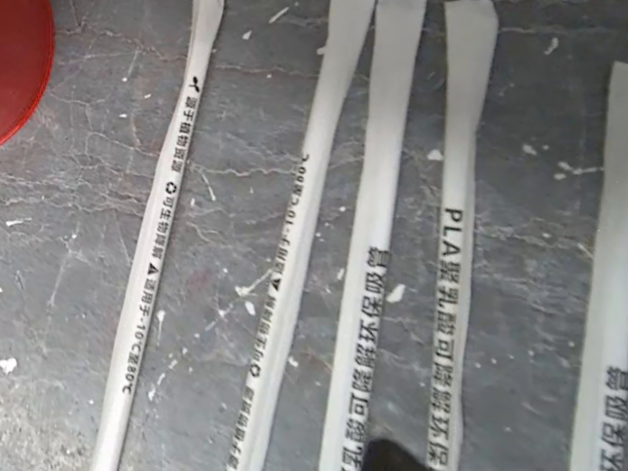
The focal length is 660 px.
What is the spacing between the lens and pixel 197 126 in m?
0.246

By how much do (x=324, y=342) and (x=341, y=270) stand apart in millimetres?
24

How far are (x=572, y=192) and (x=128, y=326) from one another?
0.150 metres

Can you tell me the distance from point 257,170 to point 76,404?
0.354 ft

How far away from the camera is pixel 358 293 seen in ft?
0.821

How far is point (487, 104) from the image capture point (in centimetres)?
25.1

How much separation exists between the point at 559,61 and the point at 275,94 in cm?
8.8

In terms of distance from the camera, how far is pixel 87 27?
241 millimetres

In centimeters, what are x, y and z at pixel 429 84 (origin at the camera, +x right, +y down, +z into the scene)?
(3.6, -4.9, 25.0)

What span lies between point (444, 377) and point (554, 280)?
4.4cm

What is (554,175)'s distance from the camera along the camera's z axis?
25.4cm

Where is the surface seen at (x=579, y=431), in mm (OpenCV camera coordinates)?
(72, 52, 259)

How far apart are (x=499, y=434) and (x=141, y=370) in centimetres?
11.5

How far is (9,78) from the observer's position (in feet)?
0.670

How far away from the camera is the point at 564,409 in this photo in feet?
0.851

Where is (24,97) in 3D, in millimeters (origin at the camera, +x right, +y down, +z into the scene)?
(-105, -46, 227)

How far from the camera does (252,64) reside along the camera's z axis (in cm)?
24.5

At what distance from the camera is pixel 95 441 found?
0.253m
